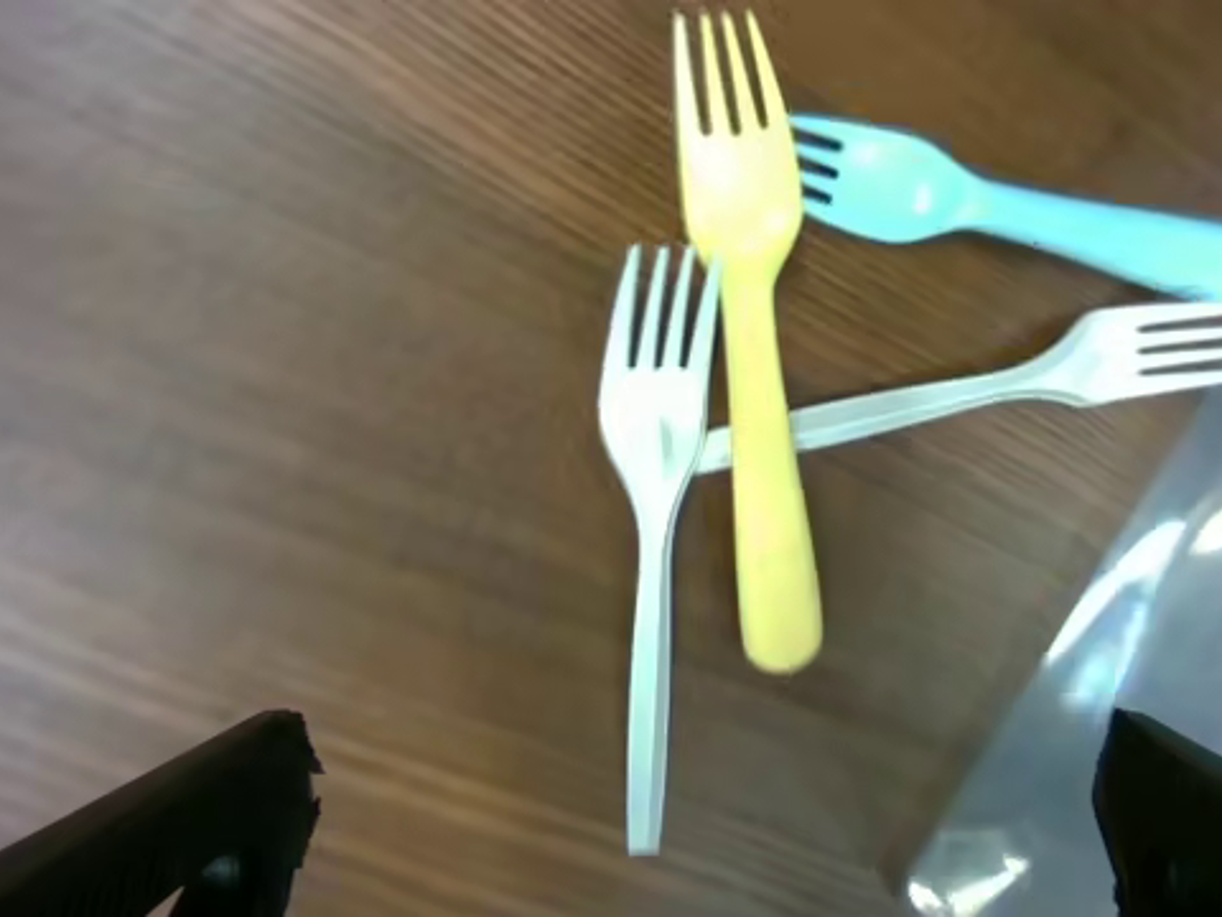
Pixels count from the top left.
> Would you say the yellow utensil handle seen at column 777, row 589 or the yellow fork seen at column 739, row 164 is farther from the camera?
That would be the yellow utensil handle.
